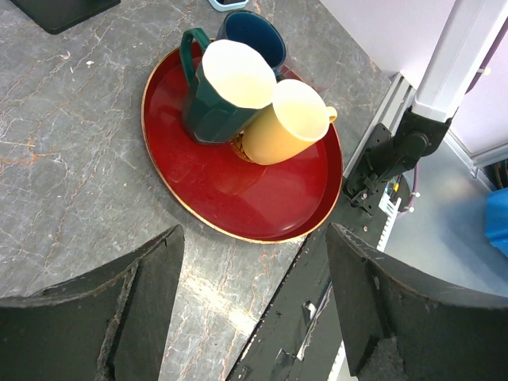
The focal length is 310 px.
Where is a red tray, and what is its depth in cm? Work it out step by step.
Position in the image: (255, 202)
Endpoints: (142, 112), (332, 206)
Span in pixels = sqrt((332 - 142)**2 + (206 - 112)**2) = 212 px
Actual span ~ 28.1 cm
Depth = focal length * actual span / span in pixels = 310 * 28.1 / 212 = 41.1 cm
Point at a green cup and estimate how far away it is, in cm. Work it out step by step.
Position in the image: (232, 85)
Endpoints: (227, 40), (230, 139)
Span in pixels = sqrt((230 - 227)**2 + (139 - 40)**2) = 99 px
Actual span ~ 10.5 cm
Depth = focal length * actual span / span in pixels = 310 * 10.5 / 99 = 32.9 cm
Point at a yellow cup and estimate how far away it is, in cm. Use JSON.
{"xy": [297, 119], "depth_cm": 35.3}
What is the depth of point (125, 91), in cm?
37.4
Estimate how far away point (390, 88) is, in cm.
68.5
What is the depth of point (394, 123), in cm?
64.6
